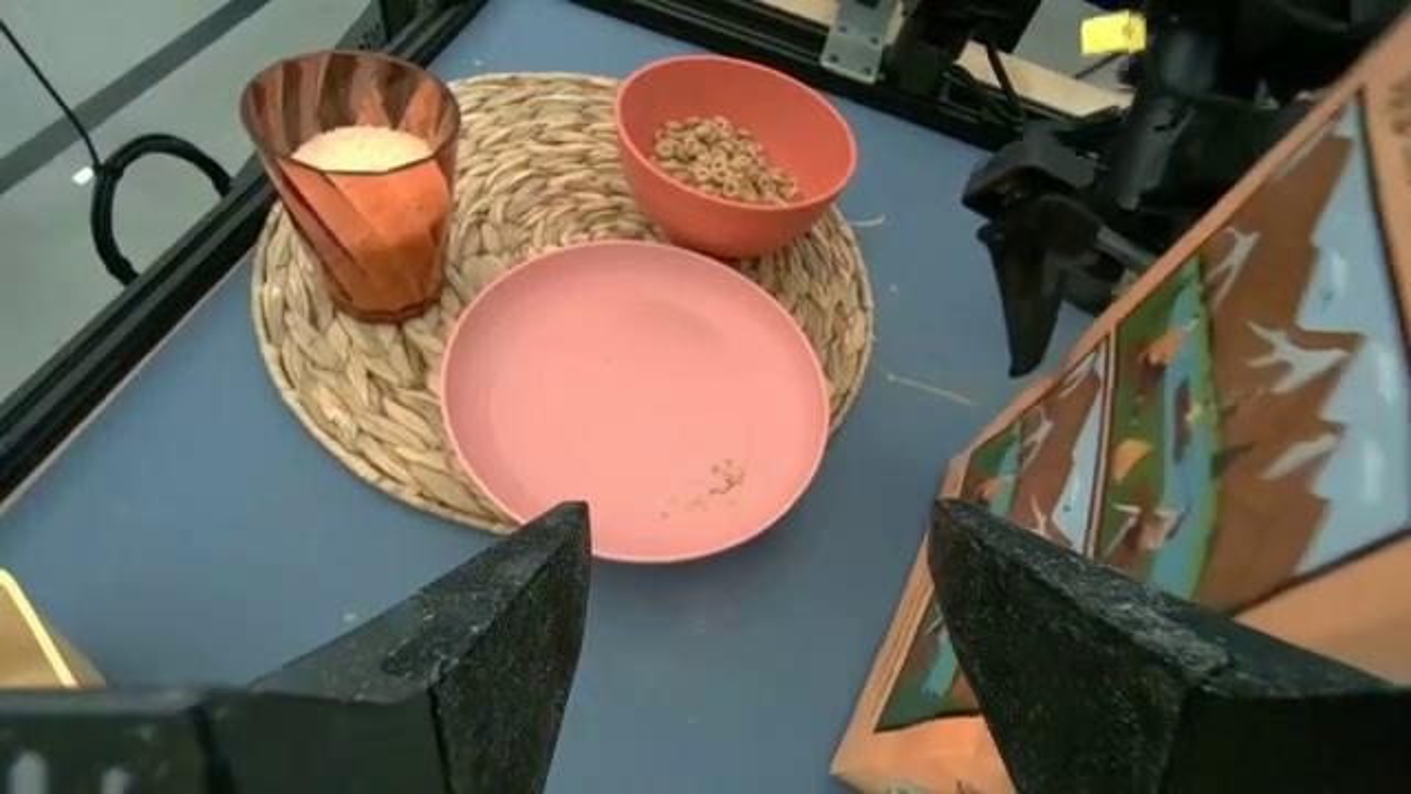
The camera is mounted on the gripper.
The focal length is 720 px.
how wide the plate is?

19.8 cm

Can you estimate how far the plate at (633, 387) is from the red bowl at (688, 87)?

21.3 cm

What's the distance from my viewpoint to the plate?

40.1 cm

